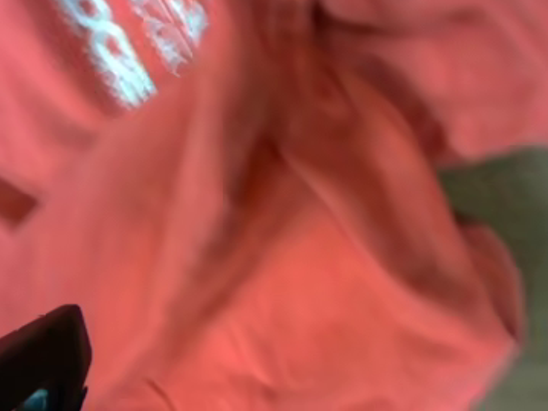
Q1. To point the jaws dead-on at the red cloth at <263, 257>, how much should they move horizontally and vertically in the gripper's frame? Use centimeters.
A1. left by 2.6 centimeters / down by 3.8 centimeters

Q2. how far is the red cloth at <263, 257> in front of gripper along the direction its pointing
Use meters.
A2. roughly 0.074 meters

